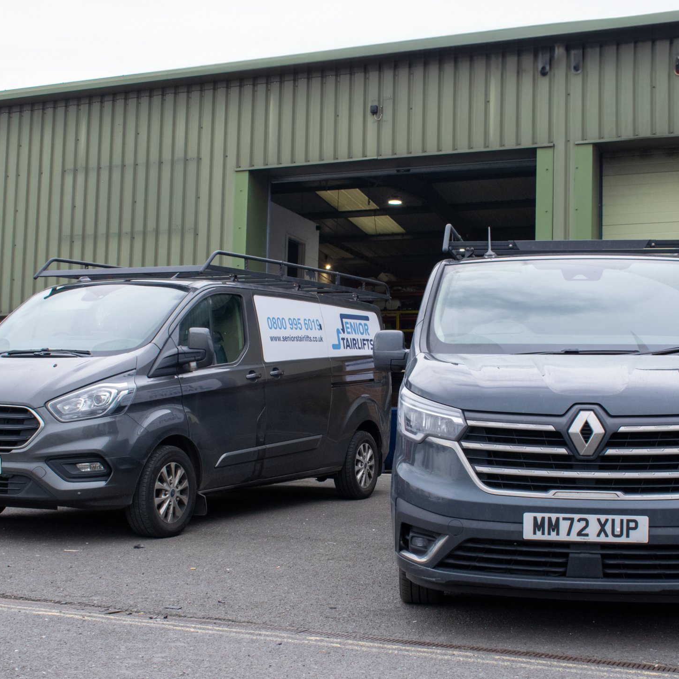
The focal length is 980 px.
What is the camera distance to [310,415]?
8.86 meters

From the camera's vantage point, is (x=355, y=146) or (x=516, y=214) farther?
(x=516, y=214)

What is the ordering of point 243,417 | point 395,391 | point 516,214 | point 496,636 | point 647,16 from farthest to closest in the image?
point 516,214, point 395,391, point 647,16, point 243,417, point 496,636

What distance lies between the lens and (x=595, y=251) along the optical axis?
19.9 feet

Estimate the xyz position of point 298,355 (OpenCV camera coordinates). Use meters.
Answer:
(-0.37, 0.15, 8.81)

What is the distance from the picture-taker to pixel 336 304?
995 cm

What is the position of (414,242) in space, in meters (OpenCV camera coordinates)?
(1.86, -2.41, 24.43)

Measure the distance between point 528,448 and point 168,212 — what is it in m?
11.5

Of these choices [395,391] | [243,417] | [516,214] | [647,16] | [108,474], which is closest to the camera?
[108,474]

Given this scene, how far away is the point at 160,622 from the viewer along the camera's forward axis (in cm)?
462

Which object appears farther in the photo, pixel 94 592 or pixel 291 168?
pixel 291 168

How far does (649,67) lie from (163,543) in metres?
9.38

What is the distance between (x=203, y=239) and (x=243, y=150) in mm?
1457

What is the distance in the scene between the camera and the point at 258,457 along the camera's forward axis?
8.12 m

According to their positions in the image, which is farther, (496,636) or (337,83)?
(337,83)

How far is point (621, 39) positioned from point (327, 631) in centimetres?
1060

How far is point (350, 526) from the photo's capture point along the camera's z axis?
7.93 metres

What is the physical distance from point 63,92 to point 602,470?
43.9 ft

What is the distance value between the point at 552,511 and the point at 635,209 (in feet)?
32.6

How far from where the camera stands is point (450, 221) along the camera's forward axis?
22.2 m

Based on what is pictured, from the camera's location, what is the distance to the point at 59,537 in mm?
6986

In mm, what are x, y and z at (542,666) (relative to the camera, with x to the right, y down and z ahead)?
(850, 1364, 4016)

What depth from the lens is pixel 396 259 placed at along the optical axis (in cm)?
2702
